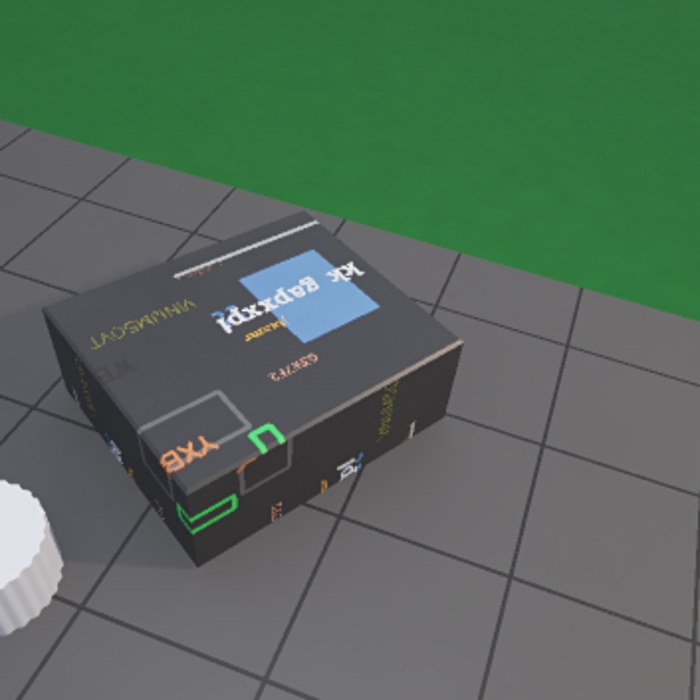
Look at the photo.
distance from the spot at column 611, row 250 to the box at column 250, row 375 = 1601 mm
the box at column 250, row 375 z-depth = 176 mm
the spot at column 550, row 282-the spot at column 538, row 514 closer to camera = the spot at column 538, row 514
range the spot at column 538, row 514 to the spot at column 453, row 465 = 26 mm
the spot at column 611, row 250 camera distance = 1641 mm
